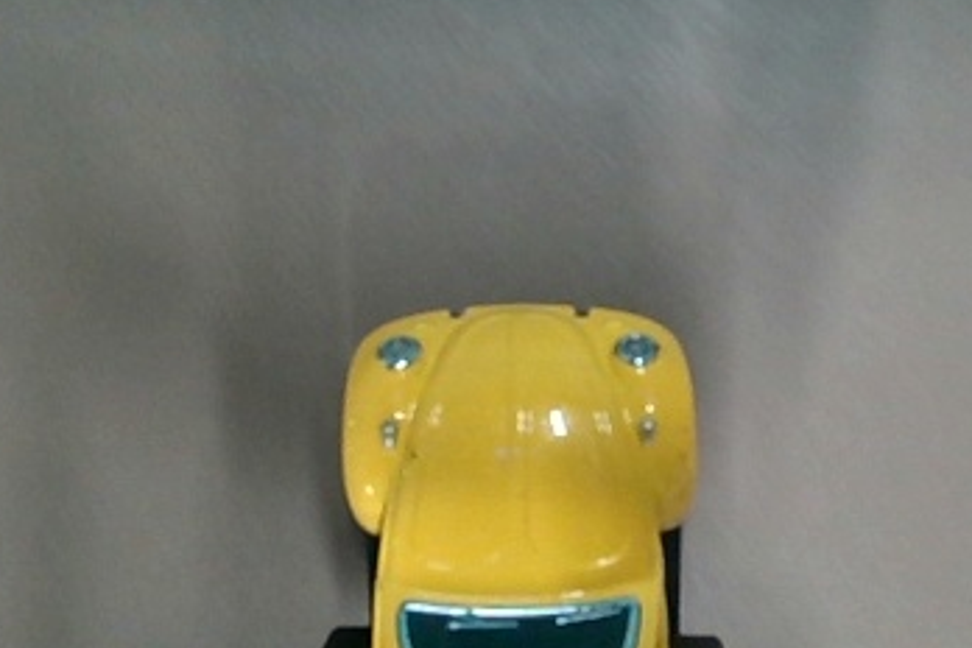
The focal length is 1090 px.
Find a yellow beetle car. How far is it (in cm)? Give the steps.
Position in the image: (518, 437)
Endpoints: (372, 643), (668, 643)
Size in the image = 668 - 372 = 296 px
True size ~ 3.8 cm
Distance = focal length * true size / size in the image = 1090 * 3.8 / 296 = 14.0 cm
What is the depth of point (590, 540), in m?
0.137
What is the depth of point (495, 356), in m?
0.144
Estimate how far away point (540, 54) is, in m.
0.163
